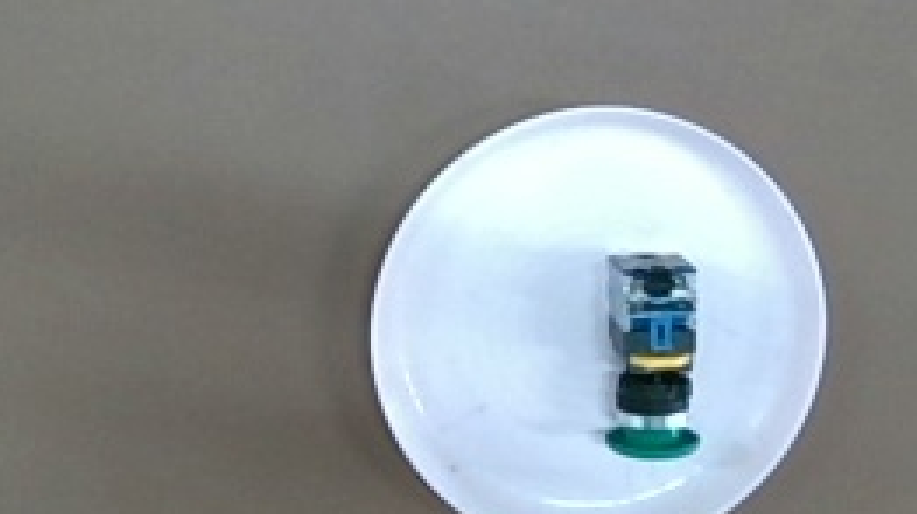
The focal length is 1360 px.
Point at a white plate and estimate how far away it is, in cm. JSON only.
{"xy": [491, 358], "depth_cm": 55.4}
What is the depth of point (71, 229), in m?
0.544
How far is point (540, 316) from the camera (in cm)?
55.6
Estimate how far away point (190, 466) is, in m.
0.558
